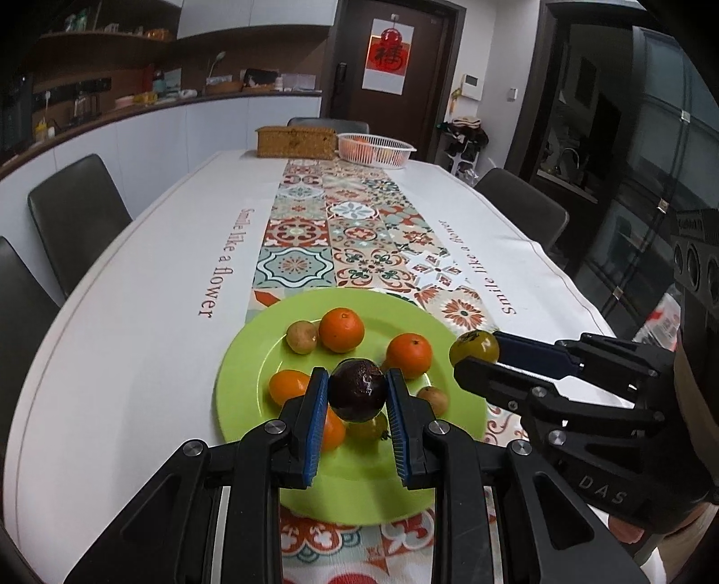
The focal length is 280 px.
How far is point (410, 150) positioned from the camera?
0.787 metres

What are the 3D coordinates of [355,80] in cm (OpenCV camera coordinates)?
(-0.9, -174.3, 161.6)

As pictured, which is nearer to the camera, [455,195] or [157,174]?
[455,195]

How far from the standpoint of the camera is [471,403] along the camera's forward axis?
206 mm

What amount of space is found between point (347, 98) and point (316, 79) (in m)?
0.374

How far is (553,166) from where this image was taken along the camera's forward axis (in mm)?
1976

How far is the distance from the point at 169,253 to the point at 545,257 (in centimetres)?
71.6

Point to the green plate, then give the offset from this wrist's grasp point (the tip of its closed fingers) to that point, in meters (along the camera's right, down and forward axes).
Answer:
(252, 360), offset (-0.085, 0.010, 0.081)

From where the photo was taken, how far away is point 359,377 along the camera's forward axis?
10.9 cm

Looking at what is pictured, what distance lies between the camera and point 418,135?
78.62 inches

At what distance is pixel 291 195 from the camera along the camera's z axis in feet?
1.709

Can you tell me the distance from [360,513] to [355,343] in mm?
139

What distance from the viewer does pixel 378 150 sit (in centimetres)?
76.8

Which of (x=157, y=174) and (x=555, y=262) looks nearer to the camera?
(x=157, y=174)

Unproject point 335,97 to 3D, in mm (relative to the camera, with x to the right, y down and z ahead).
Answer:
(-159, -1616, 1705)

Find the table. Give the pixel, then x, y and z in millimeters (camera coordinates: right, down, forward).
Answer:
[135,315], at (-251, 11, 241)

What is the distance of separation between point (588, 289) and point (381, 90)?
201.4 cm

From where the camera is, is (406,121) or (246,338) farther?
(406,121)

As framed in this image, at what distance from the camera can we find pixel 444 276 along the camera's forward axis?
1.225 ft
